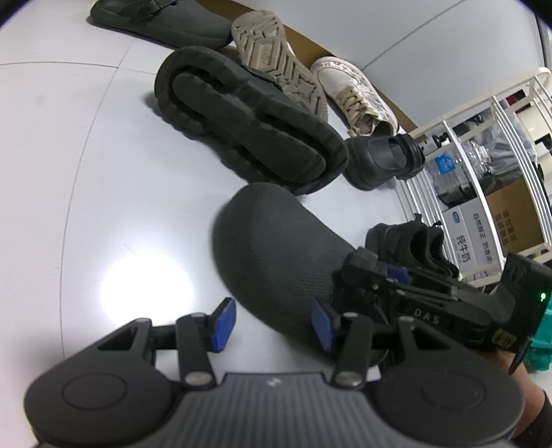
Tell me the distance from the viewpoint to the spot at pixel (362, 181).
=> Roughly 46.1 centimeters.
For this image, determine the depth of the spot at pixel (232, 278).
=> I'd say 25.3 centimeters.
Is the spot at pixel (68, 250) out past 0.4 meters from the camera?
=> no
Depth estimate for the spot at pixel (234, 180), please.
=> It's roughly 30.7 centimeters from the lens.
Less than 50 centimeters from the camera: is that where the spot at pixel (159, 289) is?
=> yes
